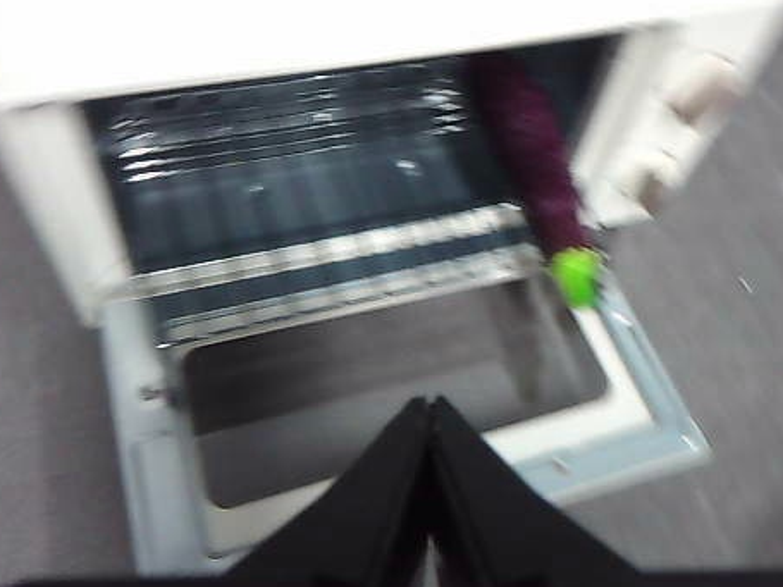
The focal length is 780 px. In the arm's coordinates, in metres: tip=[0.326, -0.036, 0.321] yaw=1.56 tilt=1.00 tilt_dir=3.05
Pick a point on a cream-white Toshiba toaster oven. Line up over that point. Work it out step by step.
Cream-white Toshiba toaster oven: pixel (221, 42)
Where the gripper would land: below the picture
Offset right in the picture ≈ -0.071 m
Offset up in the picture ≈ 0.207 m
Picture right, in the arm's axes = (cos(yaw), sin(yaw)) = (cos(1.56), sin(1.56)) = (0.011, 1.000)
Picture up, in the arm's axes = (-sin(yaw), cos(yaw)) = (-1.000, 0.011)
Move = offset right · picture right + offset up · picture up = -0.071 · (0.011, 1.000) + 0.207 · (-1.000, 0.011) = (-0.208, -0.069) m
Goal = tip + move = (0.326, -0.036) + (-0.208, -0.069) = (0.118, -0.105) m
Length of the move = √((-0.208)² + (-0.069)²) = 0.219 m
Lined up already (within 0.02 m)? 0.219 ≥ 0.02, so no
